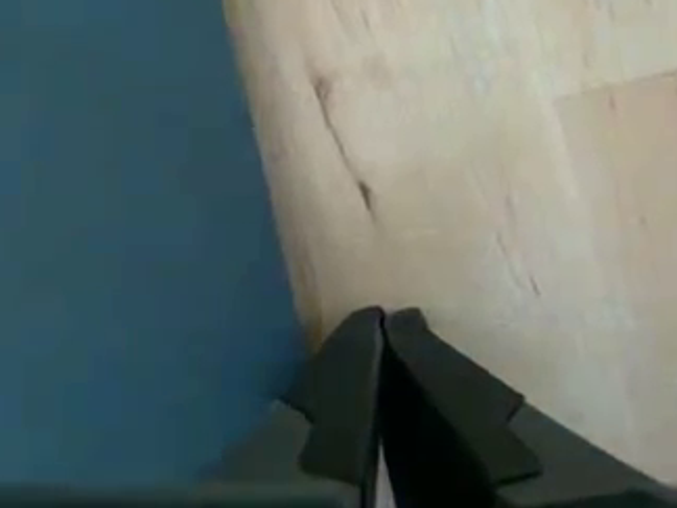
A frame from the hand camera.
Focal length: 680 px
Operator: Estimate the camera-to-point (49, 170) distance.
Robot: 107 millimetres.
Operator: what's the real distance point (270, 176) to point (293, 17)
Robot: 26 millimetres.
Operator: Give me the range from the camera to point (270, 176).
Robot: 107 millimetres.
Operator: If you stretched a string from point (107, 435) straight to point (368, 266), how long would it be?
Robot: 49 millimetres.
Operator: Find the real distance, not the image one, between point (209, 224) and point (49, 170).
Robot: 27 millimetres.
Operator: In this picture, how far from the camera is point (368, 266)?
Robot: 106 millimetres.
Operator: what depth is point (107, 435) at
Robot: 106 millimetres.
